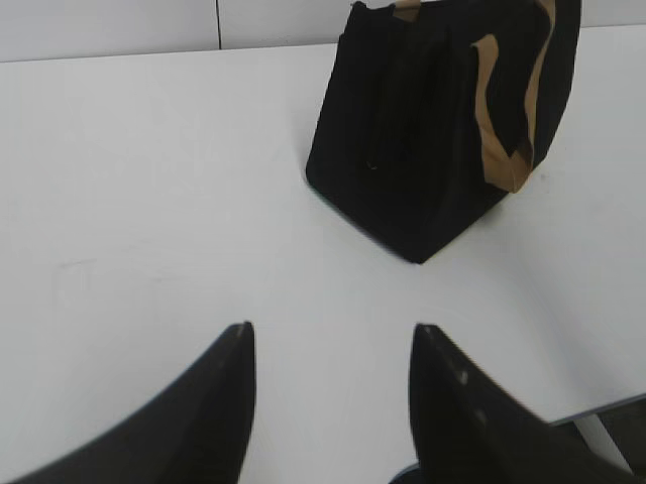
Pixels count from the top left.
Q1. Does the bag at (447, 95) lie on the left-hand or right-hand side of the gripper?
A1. right

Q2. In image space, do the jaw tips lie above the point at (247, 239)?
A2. no

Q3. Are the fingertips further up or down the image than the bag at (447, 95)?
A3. down

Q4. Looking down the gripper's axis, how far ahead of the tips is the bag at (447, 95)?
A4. 9.0in

